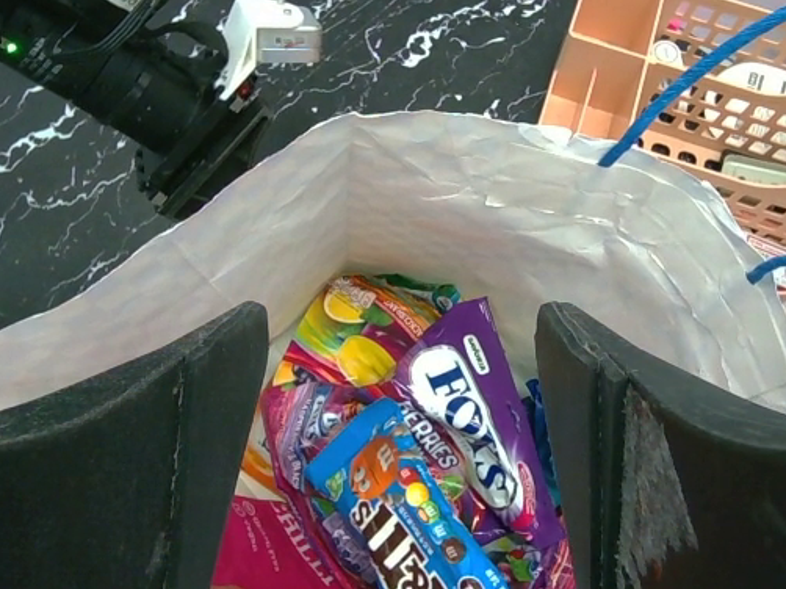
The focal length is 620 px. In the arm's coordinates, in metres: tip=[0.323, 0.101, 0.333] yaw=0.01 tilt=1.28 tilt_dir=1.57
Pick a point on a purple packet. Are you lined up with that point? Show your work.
Purple packet: pixel (454, 375)
Spot straight below the gripper: (400, 416)
Gap right in the picture: about 0.029 m
Gap up in the picture: about 0.022 m
Picture right, in the arm's axes = (cos(yaw), sin(yaw)) = (cos(0.01), sin(0.01)) = (1.000, 0.010)
Picture up, in the arm's axes = (-sin(yaw), cos(yaw)) = (-0.010, 1.000)
Move = gap right * picture right + gap up * picture up = 0.029 * (1.000, 0.010) + 0.022 * (-0.010, 1.000) = (0.029, 0.022) m
Goal = tip + move = (0.323, 0.101) + (0.029, 0.022) = (0.352, 0.123) m
Distance to move = sqrt(0.029^2 + 0.022^2) = 0.036 m
Lined up (within 0.02 m)? 0.036 >= 0.02, so no
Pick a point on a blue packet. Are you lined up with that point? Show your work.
Blue packet: pixel (432, 570)
Spot straight below the gripper: (400, 416)
Gap right in the picture: about 0.015 m
Gap up in the picture: about -0.070 m
Picture right, in the arm's axes = (cos(yaw), sin(yaw)) = (cos(0.01), sin(0.01)) = (1.000, 0.010)
Picture up, in the arm's axes = (-sin(yaw), cos(yaw)) = (-0.010, 1.000)
Move = gap right * picture right + gap up * picture up = 0.015 * (1.000, 0.010) + (-0.070) * (-0.010, 1.000) = (0.016, -0.070) m
Goal = tip + move = (0.323, 0.101) + (0.016, -0.070) = (0.339, 0.031) m
Distance to move = sqrt(0.016^2 + (-0.070)^2) = 0.072 m
Lined up (within 0.02 m)? 0.072 >= 0.02, so no
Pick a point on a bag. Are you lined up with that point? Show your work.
Bag: pixel (503, 210)
Spot straight below the gripper: (400, 416)
Gap right in the picture: about 0.045 m
Gap up in the picture: about 0.076 m
Picture right, in the arm's axes = (cos(yaw), sin(yaw)) = (cos(0.01), sin(0.01)) = (1.000, 0.010)
Picture up, in the arm's axes = (-sin(yaw), cos(yaw)) = (-0.010, 1.000)
Move = gap right * picture right + gap up * picture up = 0.045 * (1.000, 0.010) + 0.076 * (-0.010, 1.000) = (0.044, 0.076) m
Goal = tip + move = (0.323, 0.101) + (0.044, 0.076) = (0.367, 0.177) m
Distance to move = sqrt(0.044^2 + 0.076^2) = 0.088 m
Lined up (within 0.02 m)? 0.088 >= 0.02, so no
